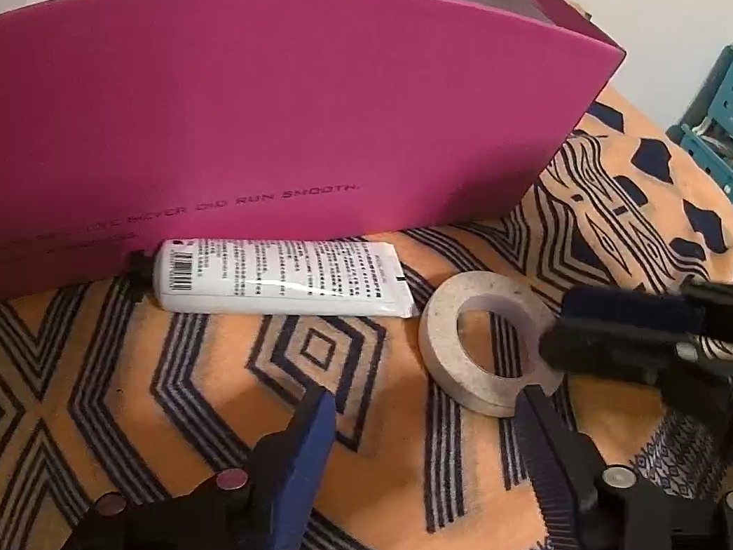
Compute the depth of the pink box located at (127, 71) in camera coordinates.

7 cm.

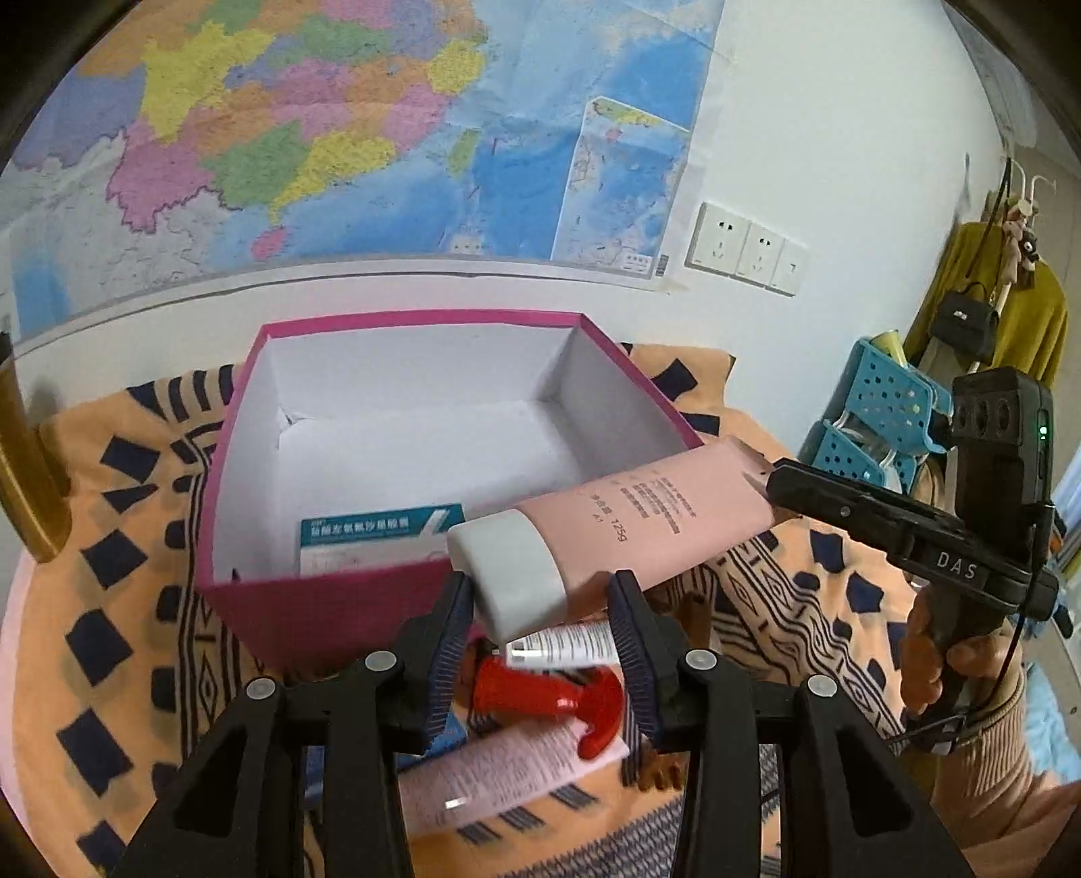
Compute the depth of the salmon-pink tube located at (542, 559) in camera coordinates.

12 cm.

